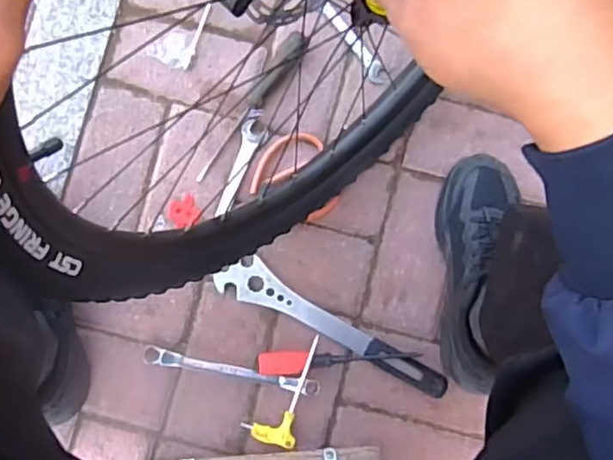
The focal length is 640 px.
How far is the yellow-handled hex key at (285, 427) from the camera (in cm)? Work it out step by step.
Opposite edges: (315, 335), (289, 451)
Physical size across the view ≈ 14.5 cm
Size in pixels = √((315 − 289)² + (451 − 335)²) = 119 px
Depth = focal length × physical size / size in pixels = 640 × 14.5 / 119 = 78.0 cm
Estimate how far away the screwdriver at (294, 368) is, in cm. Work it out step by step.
Opposite edges: (257, 361), (414, 361)
Physical size across the view ≈ 19.4 cm
Size in pixels = 414 − 257 = 157 px
Depth = focal length × physical size / size in pixels = 640 × 19.4 / 157 = 79.1 cm
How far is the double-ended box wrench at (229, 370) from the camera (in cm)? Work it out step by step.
Opposite edges: (144, 353), (316, 391)
Physical size across the view ≈ 21.7 cm
Size in pixels = √((316 − 144)² + (391 − 353)²) = 176 px
Depth = focal length × physical size / size in pixels = 640 × 21.7 / 176 = 78.9 cm
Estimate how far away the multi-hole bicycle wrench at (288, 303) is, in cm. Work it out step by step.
Opposite edges: (215, 273), (447, 387)
Physical size across the view ≈ 32.5 cm
Size in pixels = √((447 − 215)² + (387 − 273)²) = 258 px
Depth = focal length × physical size / size in pixels = 640 × 32.5 / 258 = 80.6 cm
